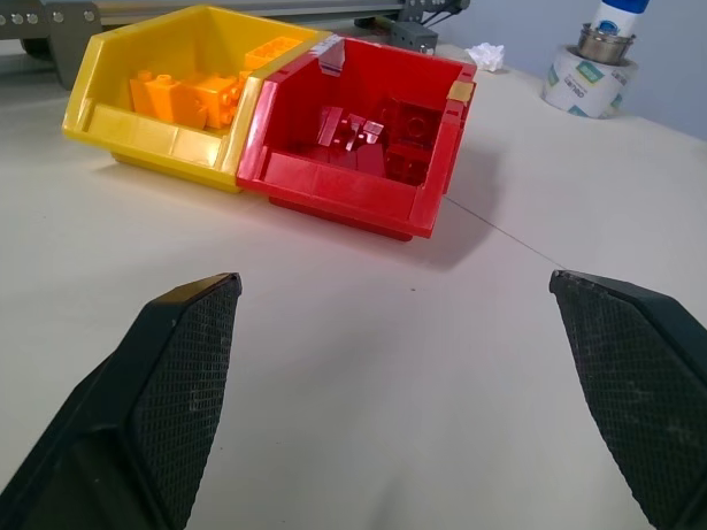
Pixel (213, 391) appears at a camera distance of 8 centimetres.
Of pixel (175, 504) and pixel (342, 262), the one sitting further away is pixel (342, 262).
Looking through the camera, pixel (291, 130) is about 29 centimetres away.
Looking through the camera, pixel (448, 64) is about 35 centimetres away.
